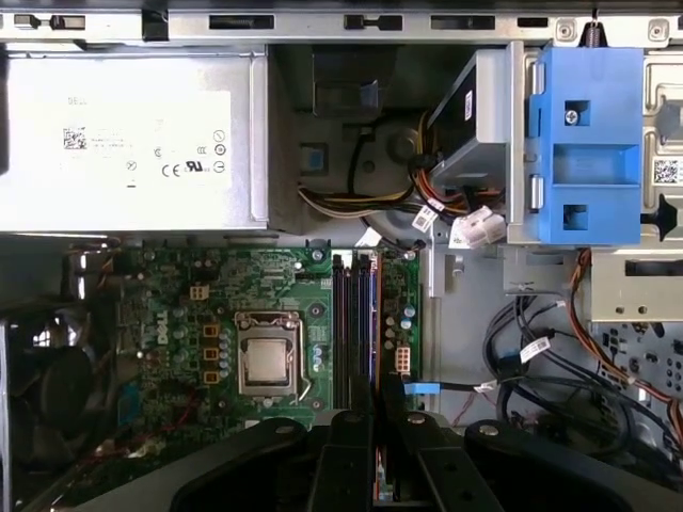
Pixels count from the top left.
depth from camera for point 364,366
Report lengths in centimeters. 32.7
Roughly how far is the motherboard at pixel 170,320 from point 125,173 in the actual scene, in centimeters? 17.5
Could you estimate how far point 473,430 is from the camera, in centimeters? 10.9
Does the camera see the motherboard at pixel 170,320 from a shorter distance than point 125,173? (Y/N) N
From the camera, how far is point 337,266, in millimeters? 315
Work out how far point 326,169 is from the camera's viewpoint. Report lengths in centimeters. 33.7
